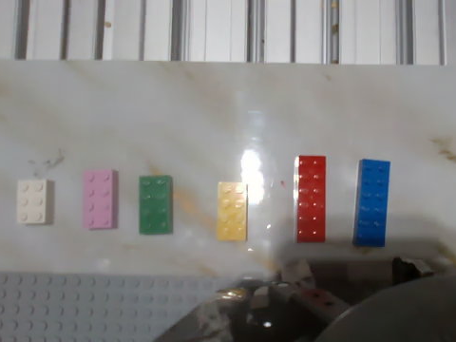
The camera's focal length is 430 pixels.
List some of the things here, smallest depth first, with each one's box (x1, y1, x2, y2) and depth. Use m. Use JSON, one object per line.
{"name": "white toy brick", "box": [17, 180, 51, 224], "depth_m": 0.236}
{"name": "pink toy brick", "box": [83, 169, 118, 229], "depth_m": 0.237}
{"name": "green toy brick", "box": [140, 176, 173, 235], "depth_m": 0.239}
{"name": "yellow toy brick", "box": [217, 182, 247, 241], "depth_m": 0.240}
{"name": "red toy brick", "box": [296, 156, 326, 242], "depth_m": 0.242}
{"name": "blue toy brick", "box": [353, 160, 390, 247], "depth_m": 0.243}

